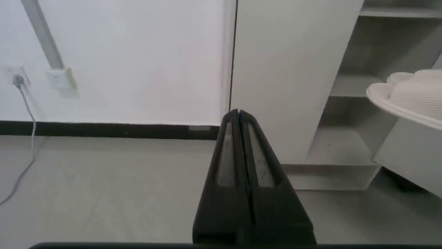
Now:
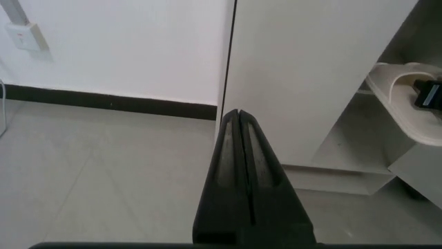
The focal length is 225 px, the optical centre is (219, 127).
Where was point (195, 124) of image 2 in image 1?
[202, 144]
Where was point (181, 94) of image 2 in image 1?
[188, 118]
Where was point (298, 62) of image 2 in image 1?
[283, 73]
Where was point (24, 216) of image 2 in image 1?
[55, 232]
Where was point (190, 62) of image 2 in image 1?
[196, 89]
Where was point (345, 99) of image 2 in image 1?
[323, 99]
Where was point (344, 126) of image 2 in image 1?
[331, 130]
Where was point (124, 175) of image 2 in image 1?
[143, 190]
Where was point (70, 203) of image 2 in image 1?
[96, 218]
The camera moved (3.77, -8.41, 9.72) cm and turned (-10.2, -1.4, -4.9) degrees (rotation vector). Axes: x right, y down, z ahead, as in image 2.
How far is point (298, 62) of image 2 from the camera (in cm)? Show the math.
Match in image 1: (283, 73)
Lens distortion: small
Corrected for the turn = (283, 73) rotated by (10.2, 1.4, 4.9) degrees = (300, 34)
Parallax in y = 34 - 62 = -28 px
Pixels from centre = 34 - 127 = -93 px
Depth = (focal length * move down - pixels from centre * move ahead) / parallax = (225 * (-8.41) - (-93) * 9.72) / (-28) = (-1892.25 - (-903.96)) / (-28) = -988.29 / (-28) = 35.3 cm
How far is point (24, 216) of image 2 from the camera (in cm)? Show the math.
Match in image 1: (55, 232)
Lens distortion: small
Corrected for the turn = (55, 232) rotated by (10.2, 1.4, 4.9) degrees = (66, 173)
Parallax in y = 173 - 216 = -43 px
Pixels from centre = 173 - 127 = 46 px
Depth = (focal length * move down - pixels from centre * move ahead) / parallax = (225 * (-8.41) - 46 * 9.72) / (-43) = (-1892.25 - 447.12) / (-43) = -2339.37 / (-43) = 54.4 cm
